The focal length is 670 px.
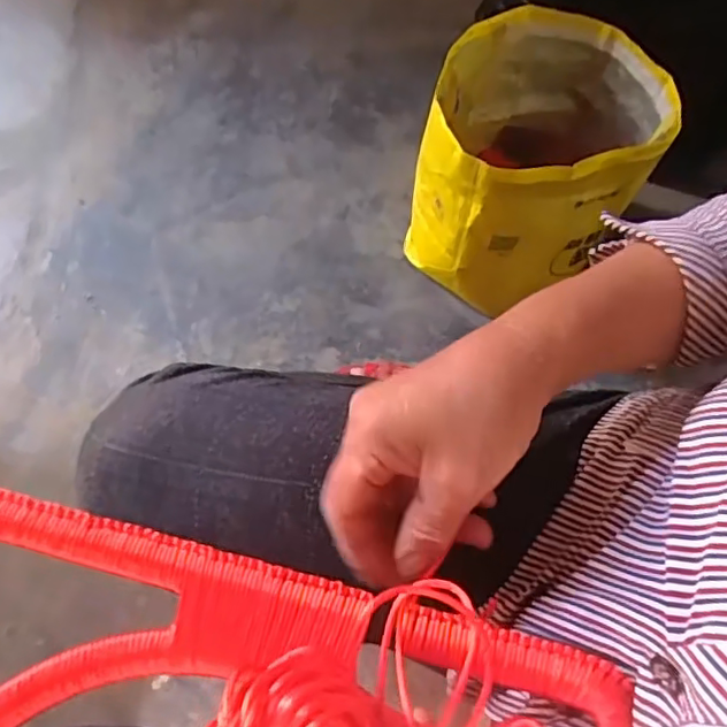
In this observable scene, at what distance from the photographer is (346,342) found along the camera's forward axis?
0.832m

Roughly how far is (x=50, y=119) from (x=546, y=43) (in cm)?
70.1

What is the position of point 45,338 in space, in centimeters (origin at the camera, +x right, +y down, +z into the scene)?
(-39.3, -3.0, 83.2)

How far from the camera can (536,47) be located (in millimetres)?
725

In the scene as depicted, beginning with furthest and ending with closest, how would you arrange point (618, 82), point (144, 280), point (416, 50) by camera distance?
1. point (416, 50)
2. point (144, 280)
3. point (618, 82)

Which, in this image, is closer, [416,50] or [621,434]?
[621,434]

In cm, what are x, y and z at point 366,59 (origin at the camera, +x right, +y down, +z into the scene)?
(0.4, -45.8, 101.3)

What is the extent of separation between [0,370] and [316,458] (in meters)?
0.608

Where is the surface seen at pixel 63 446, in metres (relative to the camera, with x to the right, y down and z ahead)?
(-0.345, 0.096, 0.776)

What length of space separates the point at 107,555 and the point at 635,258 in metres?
0.288

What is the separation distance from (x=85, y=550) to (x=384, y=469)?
0.139 metres

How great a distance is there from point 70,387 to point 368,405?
1.992 ft

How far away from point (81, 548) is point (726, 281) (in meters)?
0.326

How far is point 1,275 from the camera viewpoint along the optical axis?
863 mm

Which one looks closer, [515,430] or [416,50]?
[515,430]

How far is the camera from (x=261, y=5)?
3.451ft

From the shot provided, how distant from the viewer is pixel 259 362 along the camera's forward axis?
0.814 metres

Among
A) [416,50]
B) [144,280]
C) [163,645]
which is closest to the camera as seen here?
[163,645]

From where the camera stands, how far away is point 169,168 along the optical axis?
939 mm

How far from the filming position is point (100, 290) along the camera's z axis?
0.853 meters

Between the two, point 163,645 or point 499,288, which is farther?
point 499,288

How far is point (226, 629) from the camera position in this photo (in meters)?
0.295

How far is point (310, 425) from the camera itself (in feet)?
1.272
